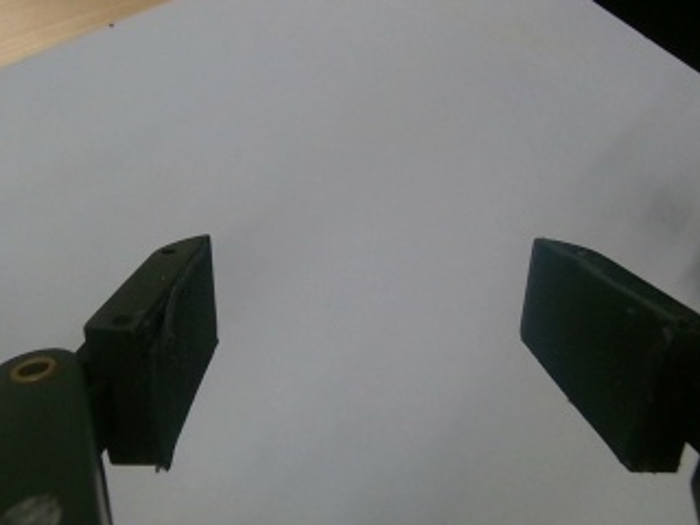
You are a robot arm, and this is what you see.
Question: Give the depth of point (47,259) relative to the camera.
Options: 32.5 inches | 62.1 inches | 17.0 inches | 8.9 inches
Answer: 8.9 inches

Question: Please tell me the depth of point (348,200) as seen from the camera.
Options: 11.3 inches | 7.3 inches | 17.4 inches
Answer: 11.3 inches

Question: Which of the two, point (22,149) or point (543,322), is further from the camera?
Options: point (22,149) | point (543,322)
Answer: point (22,149)

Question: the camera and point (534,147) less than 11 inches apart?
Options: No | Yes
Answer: No

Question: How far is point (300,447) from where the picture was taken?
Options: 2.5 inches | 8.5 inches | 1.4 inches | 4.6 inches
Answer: 8.5 inches

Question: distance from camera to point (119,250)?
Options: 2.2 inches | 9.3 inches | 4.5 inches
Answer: 9.3 inches

